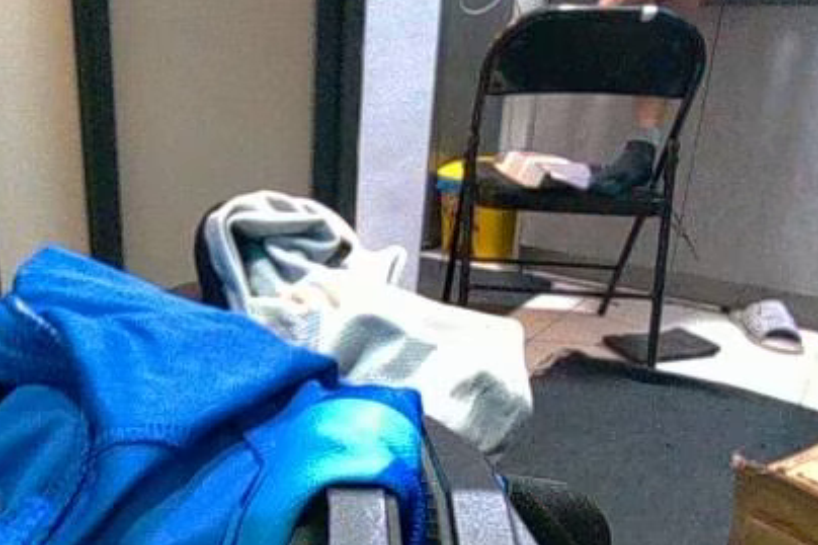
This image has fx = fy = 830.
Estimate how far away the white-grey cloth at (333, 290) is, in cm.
37.8
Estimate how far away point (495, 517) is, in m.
0.082
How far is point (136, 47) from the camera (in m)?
0.966
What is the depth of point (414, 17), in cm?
123.6
